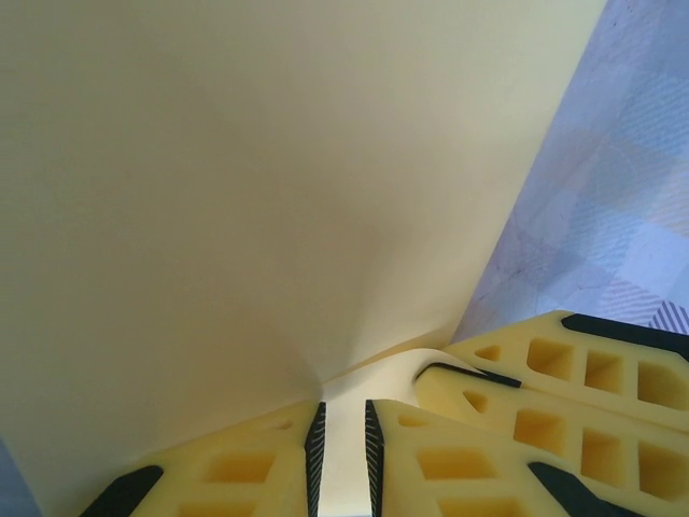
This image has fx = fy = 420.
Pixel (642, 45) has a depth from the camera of 11 cm.
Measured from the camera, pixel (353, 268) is 8 cm away.
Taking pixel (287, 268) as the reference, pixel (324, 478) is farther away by 5 cm.
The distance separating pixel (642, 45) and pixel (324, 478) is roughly 14 cm.
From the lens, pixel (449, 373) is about 11 cm away.
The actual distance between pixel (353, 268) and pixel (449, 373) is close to 5 cm.
